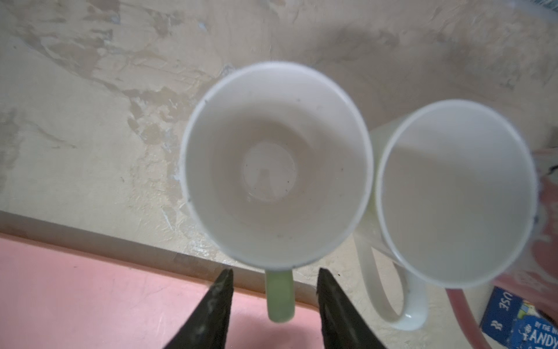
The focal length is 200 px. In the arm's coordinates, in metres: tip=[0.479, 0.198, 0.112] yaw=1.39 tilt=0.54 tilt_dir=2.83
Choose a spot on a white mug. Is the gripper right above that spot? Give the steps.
White mug: pixel (276, 165)
Going straight down, the gripper lands at: (273, 284)
Error right in the picture ≈ 0.009 m
Error up in the picture ≈ 0.063 m
Picture right, in the arm's axes = (cos(yaw), sin(yaw)) = (cos(1.39), sin(1.39)) = (0.180, 0.984)
Picture up, in the arm's axes = (-sin(yaw), cos(yaw)) = (-0.984, 0.180)
Move = error right × picture right + error up × picture up = 0.009 × (0.180, 0.984) + 0.063 × (-0.984, 0.180) = (-0.060, 0.020) m
Goal = tip + move = (0.479, 0.198) + (-0.060, 0.020) = (0.419, 0.218) m
Length of the move = √((-0.060)² + 0.020²) = 0.063 m
Lined up (within 0.02 m)? 0.063 ≥ 0.02, so no
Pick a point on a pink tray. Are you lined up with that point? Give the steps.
Pink tray: pixel (76, 299)
Going straight down, the gripper lands at: (273, 284)
Error right in the picture ≈ -0.163 m
Error up in the picture ≈ -0.045 m
Picture right, in the arm's axes = (cos(yaw), sin(yaw)) = (cos(1.39), sin(1.39)) = (0.180, 0.984)
Picture up, in the arm's axes = (-sin(yaw), cos(yaw)) = (-0.984, 0.180)
Move = error right × picture right + error up × picture up = -0.163 × (0.180, 0.984) + (-0.045) × (-0.984, 0.180) = (0.015, -0.168) m
Goal = tip + move = (0.479, 0.198) + (0.015, -0.168) = (0.494, 0.030) m
Length of the move = √(0.015² + (-0.168)²) = 0.169 m
Lined up (within 0.02 m)? 0.169 ≥ 0.02, so no
